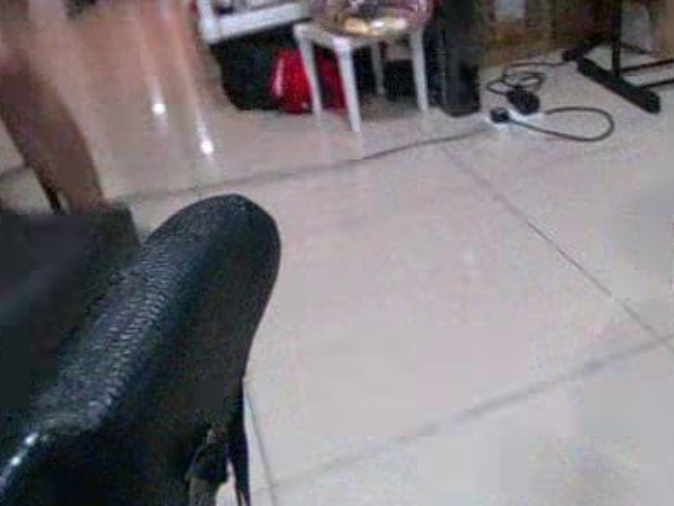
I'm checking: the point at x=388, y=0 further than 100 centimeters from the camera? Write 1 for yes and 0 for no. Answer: 1
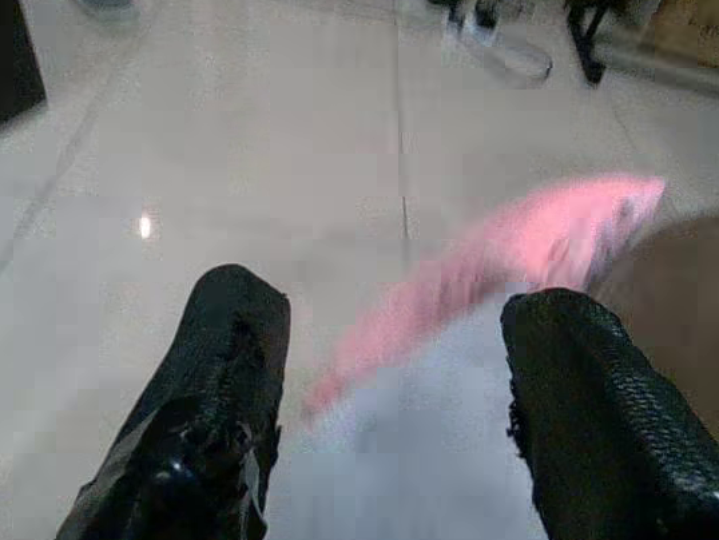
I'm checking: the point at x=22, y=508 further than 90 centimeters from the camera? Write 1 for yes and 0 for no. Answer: 0
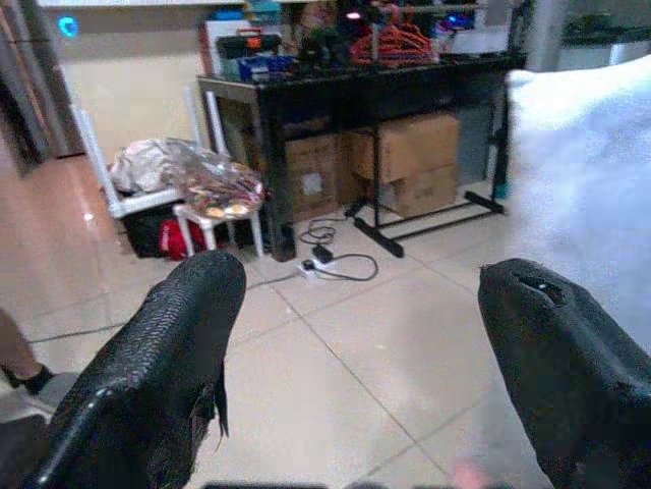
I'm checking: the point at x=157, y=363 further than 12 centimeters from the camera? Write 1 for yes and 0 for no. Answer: 0
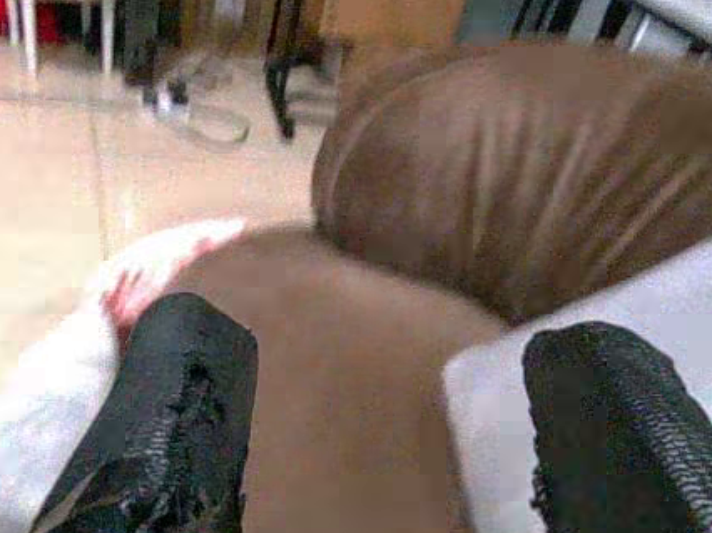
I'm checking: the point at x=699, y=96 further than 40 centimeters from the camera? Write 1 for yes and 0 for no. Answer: 1
